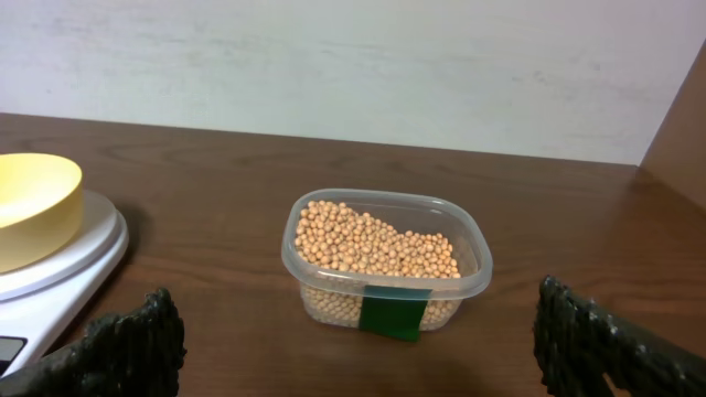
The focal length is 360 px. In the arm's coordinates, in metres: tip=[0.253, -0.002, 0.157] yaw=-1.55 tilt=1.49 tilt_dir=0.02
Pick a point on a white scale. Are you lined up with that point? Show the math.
White scale: pixel (66, 270)
Where the gripper would land if lowered vertically: below the image
Gap right in the image ~ -0.210 m
Gap up in the image ~ 0.143 m
Image right, in the arm's axes = (cos(yaw), sin(yaw)) = (cos(-1.55), sin(-1.55)) = (0.021, -1.000)
Image up, in the arm's axes = (-sin(yaw), cos(yaw)) = (1.000, 0.021)
Move = gap right * image right + gap up * image up = -0.210 * (0.021, -1.000) + 0.143 * (1.000, 0.021) = (0.139, 0.213) m
New position = tip + move = (0.253, -0.002) + (0.139, 0.213) = (0.392, 0.211) m
Length of the move = sqrt(0.139**2 + 0.213**2) = 0.254 m
Lined up (within 0.02 m)? 0.254 >= 0.02, so no
